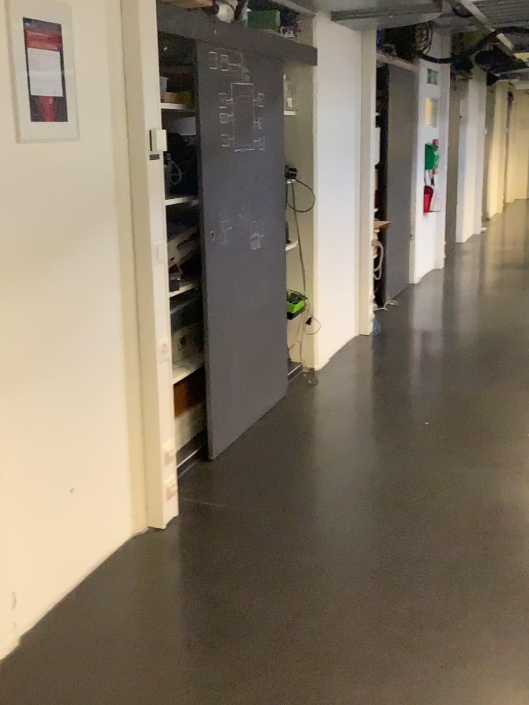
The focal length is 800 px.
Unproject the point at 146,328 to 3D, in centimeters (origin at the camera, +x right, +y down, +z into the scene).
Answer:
(-44, -9, 299)

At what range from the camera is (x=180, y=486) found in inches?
141

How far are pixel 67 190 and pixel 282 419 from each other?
218 centimetres

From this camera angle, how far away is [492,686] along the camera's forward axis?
226cm

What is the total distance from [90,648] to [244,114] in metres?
2.52

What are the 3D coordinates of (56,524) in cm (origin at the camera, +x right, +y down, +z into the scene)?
(-68, 56, 265)

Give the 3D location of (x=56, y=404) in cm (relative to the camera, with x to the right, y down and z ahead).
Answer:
(-67, 17, 259)

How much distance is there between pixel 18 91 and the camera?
88.5 inches

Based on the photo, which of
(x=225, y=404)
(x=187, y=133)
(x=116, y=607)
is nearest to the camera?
(x=116, y=607)

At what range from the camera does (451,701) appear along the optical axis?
2.21 metres

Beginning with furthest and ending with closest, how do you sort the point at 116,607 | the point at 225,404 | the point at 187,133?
1. the point at 225,404
2. the point at 187,133
3. the point at 116,607

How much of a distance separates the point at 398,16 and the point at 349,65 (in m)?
0.46

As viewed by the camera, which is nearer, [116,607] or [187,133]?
[116,607]

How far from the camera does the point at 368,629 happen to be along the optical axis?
2515 millimetres

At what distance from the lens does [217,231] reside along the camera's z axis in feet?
12.5

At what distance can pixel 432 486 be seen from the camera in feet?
11.5

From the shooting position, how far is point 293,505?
335cm

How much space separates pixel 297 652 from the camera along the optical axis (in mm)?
2414

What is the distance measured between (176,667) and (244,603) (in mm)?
373

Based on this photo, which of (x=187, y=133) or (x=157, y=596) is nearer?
(x=157, y=596)

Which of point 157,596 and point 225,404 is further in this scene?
point 225,404

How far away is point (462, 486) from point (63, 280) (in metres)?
1.93

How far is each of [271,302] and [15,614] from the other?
2.25 m
